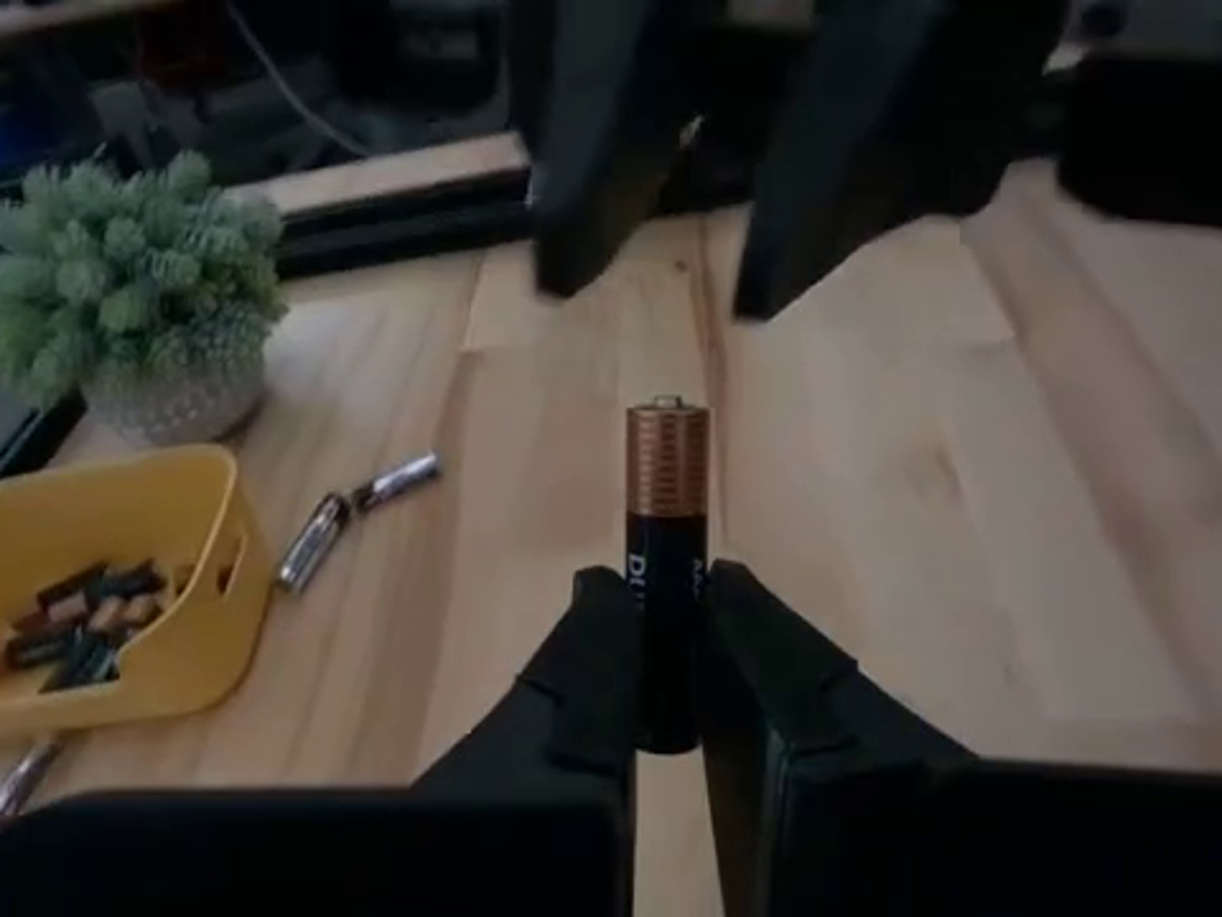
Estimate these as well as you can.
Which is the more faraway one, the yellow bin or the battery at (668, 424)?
The yellow bin, I'd say.
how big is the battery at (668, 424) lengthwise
About 4.1 cm, I think.
